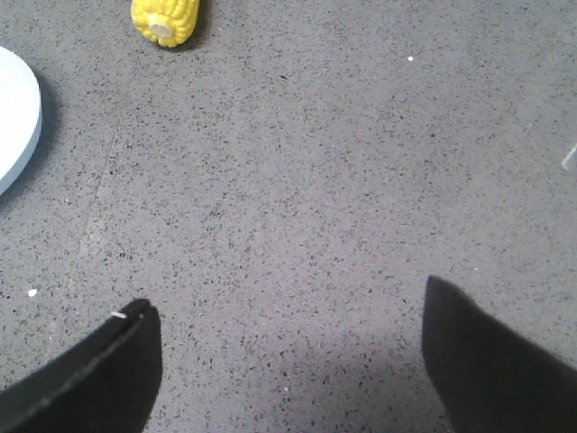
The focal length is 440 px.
(1) Tapping the corn on its left edge sends it which way, away from the centre or toward the centre of the image?
Solution: toward the centre
(2) If the corn were nudged away from the picture's centre line, which way would it travel, left or right?
Solution: left
